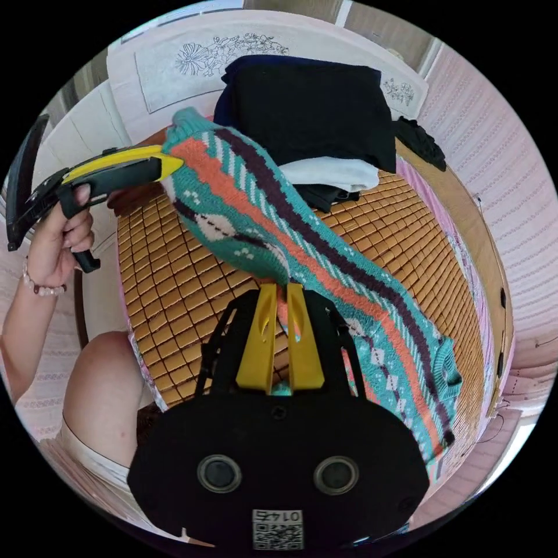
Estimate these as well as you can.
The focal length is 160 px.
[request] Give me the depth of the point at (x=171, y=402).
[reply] That's 19.6 cm.
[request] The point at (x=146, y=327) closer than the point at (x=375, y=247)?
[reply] yep
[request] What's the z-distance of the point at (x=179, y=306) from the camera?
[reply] The depth is 24.7 cm.
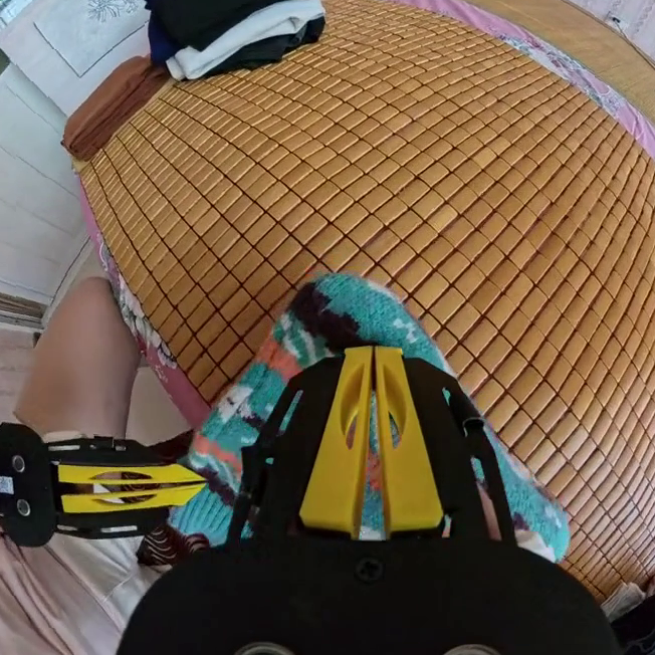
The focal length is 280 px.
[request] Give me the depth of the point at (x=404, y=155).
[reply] That's 33.4 cm.
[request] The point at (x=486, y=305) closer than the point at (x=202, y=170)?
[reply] yep
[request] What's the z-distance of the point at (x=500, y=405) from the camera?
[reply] The depth is 26.1 cm.
